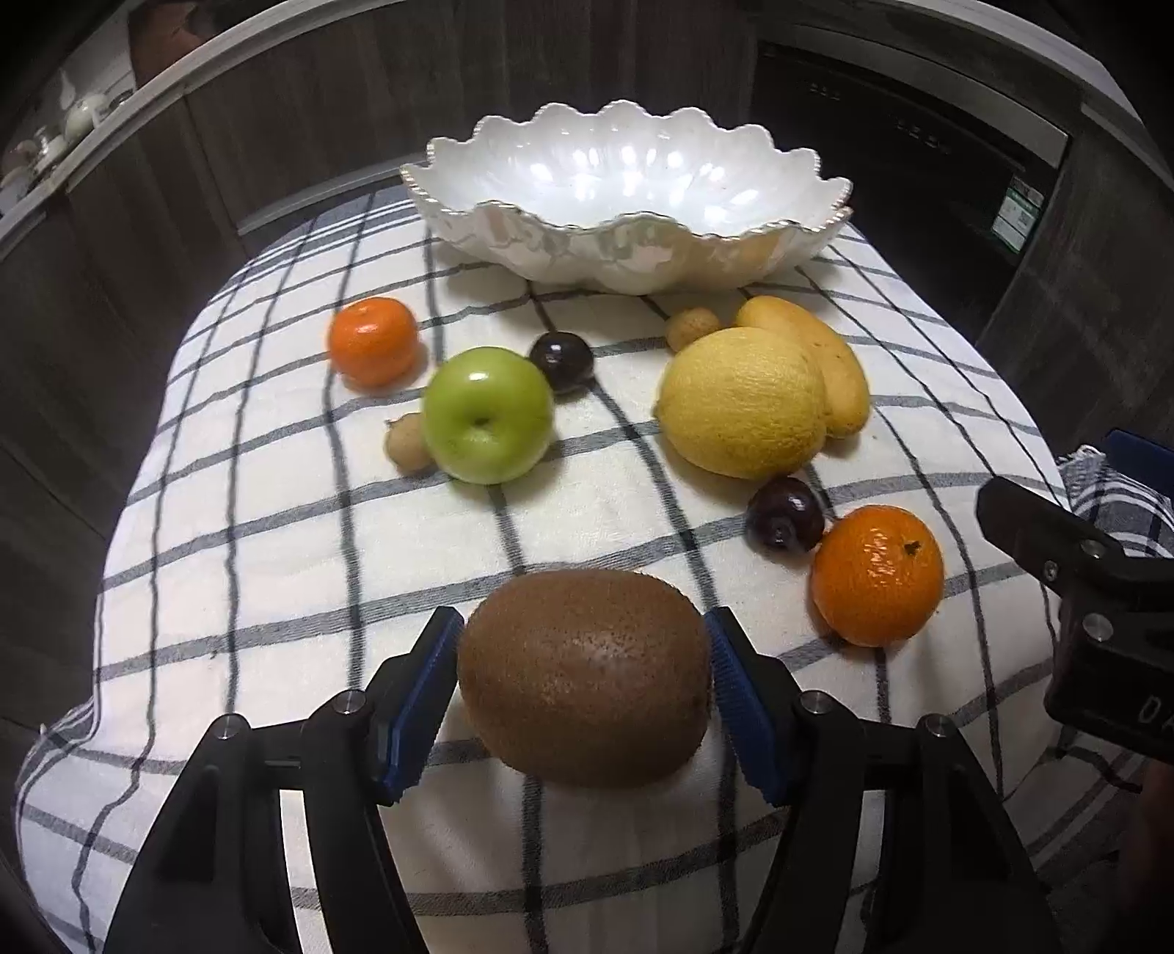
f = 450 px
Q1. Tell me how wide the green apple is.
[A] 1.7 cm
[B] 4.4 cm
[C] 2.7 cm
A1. [B] 4.4 cm

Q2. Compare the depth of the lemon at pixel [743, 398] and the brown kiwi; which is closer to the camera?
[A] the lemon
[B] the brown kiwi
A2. [B] the brown kiwi

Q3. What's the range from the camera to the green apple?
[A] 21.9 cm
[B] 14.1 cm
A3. [B] 14.1 cm

